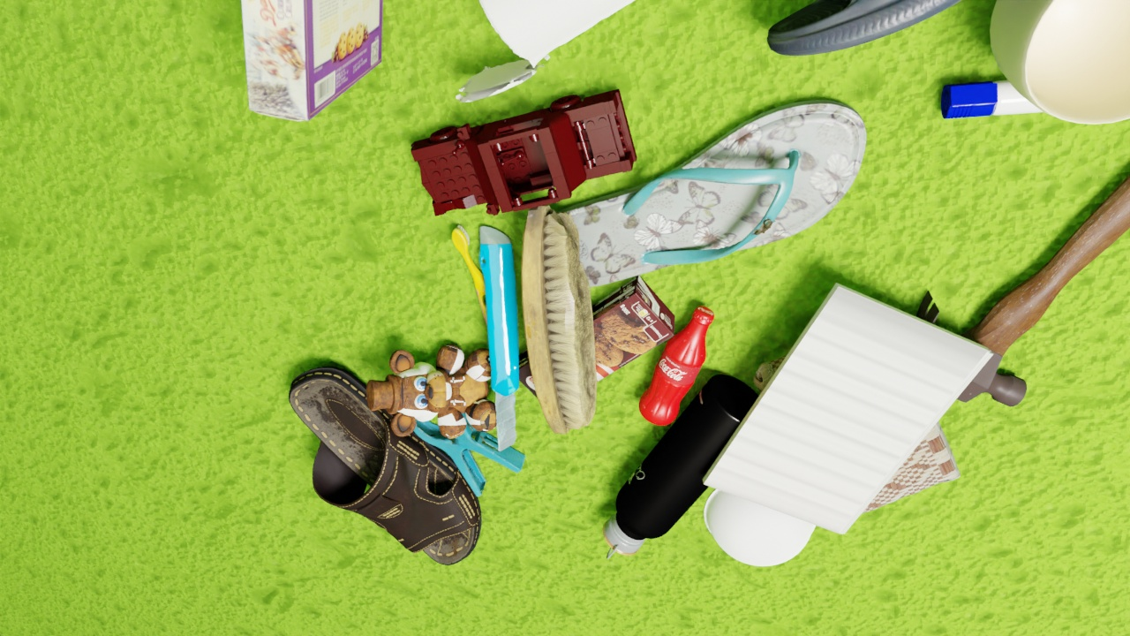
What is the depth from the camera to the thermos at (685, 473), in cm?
76.4
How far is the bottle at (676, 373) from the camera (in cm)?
70.7
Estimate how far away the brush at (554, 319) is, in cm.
65.7
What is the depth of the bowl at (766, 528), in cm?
79.4
